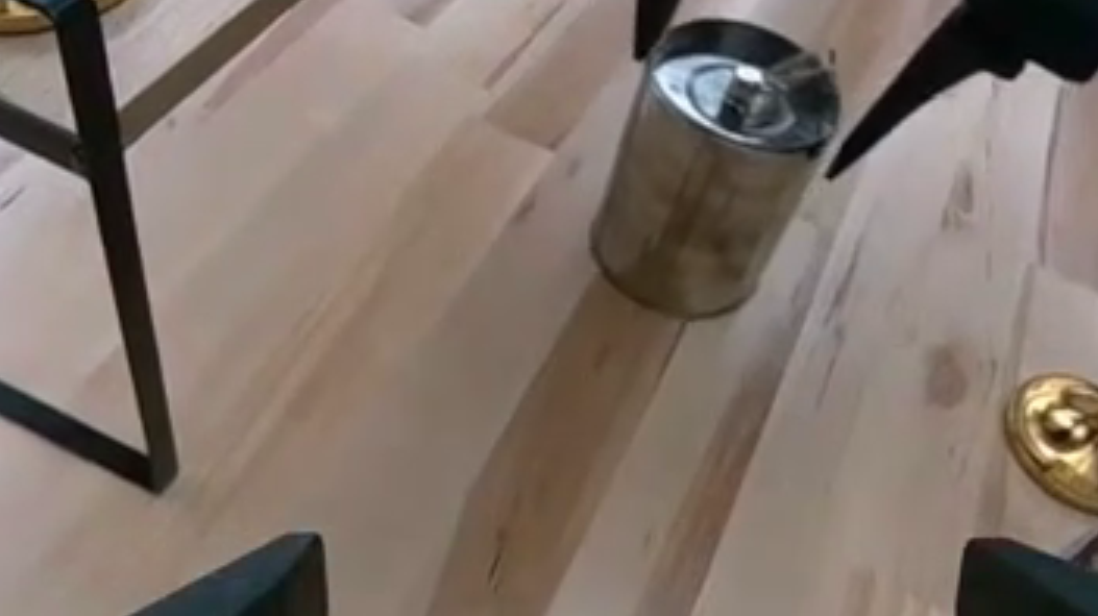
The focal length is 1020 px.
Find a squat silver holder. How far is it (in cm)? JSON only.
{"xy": [714, 176], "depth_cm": 37.0}
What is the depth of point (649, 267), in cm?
41.3
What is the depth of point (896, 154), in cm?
52.1
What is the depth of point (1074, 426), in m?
0.42
